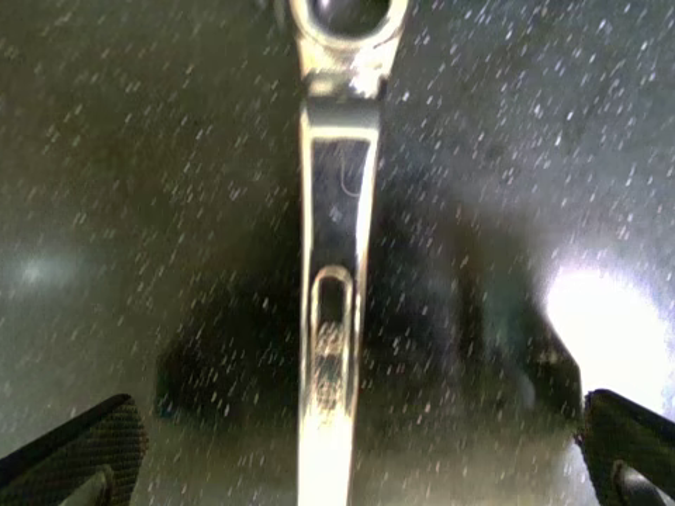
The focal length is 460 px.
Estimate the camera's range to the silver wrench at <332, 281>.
10 centimeters
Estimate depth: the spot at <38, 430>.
11 centimeters
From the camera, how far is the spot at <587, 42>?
9 centimeters
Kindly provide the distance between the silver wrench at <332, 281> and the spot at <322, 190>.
2 centimeters
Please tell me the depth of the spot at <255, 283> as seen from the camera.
10 centimeters
